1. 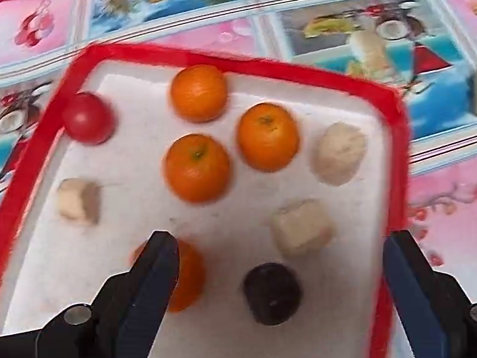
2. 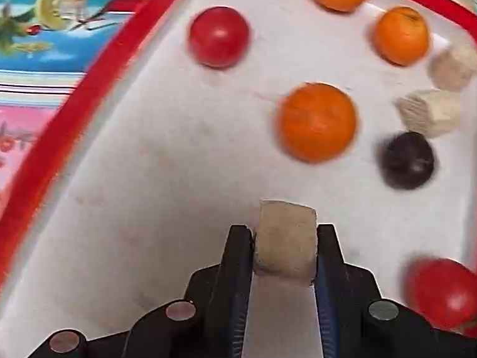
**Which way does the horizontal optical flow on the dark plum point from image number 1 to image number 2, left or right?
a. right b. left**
a

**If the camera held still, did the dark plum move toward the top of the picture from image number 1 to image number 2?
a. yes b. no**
a

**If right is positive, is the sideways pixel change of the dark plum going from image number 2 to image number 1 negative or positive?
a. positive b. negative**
b

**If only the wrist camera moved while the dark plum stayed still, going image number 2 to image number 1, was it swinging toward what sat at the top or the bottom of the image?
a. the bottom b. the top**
b

